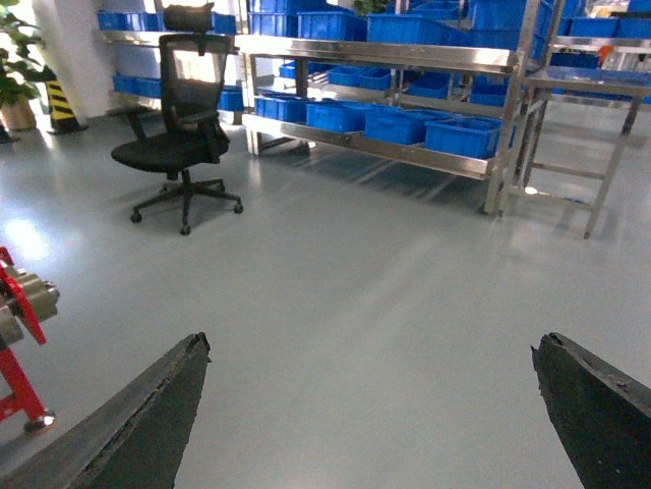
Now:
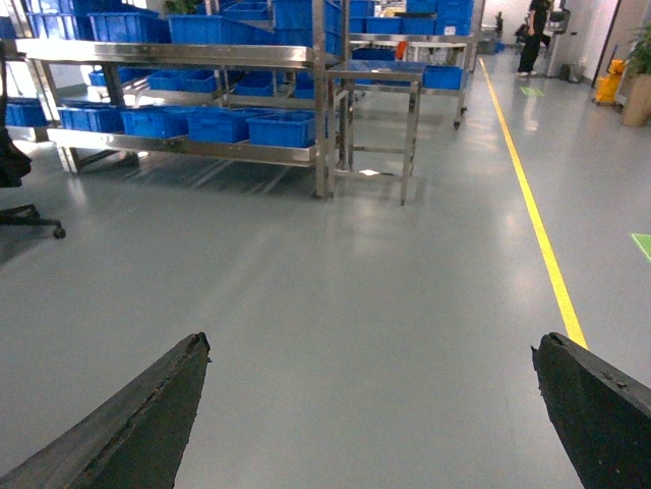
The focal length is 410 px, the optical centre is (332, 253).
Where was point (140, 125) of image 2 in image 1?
[321, 118]
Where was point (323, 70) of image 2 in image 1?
[523, 77]
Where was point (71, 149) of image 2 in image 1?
[258, 133]
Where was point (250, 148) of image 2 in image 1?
[423, 152]
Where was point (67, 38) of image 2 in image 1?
[276, 34]
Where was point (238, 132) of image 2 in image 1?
[413, 135]
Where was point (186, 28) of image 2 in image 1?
[384, 26]
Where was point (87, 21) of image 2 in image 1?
[296, 20]
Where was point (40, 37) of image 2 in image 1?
[254, 33]
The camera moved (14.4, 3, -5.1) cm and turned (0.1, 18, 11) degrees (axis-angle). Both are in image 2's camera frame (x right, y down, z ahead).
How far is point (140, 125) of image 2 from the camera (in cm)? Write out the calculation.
Match in image 1: (321, 118)
Lens distortion: small
Without the rotation = (321, 118) rotated by (-0.1, -18, -11) degrees = (159, 127)
Parallax in x = 159 - 140 = 19 px
Pixels from centre = 159 - 332 = -173 px
Depth = (focal length * move right - pixels from centre * move ahead) / parallax = (410 * 14.4 - (-173) * (-5.1)) / 19 = (5904 - 882.3) / 19 = 5021.7 / 19 = 264.3 cm
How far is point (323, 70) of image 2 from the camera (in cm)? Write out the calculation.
Match in image 1: (523, 77)
Lens distortion: small
Without the rotation = (523, 77) rotated by (-0.1, -18, -11) degrees = (350, 72)
Parallax in x = 350 - 323 = 27 px
Pixels from centre = 350 - 332 = 18 px
Depth = (focal length * move right - pixels from centre * move ahead) / parallax = (410 * 14.4 - 18 * (-5.1)) / 27 = (5904 - (-91.8)) / 27 = 5995.8 / 27 = 222.1 cm
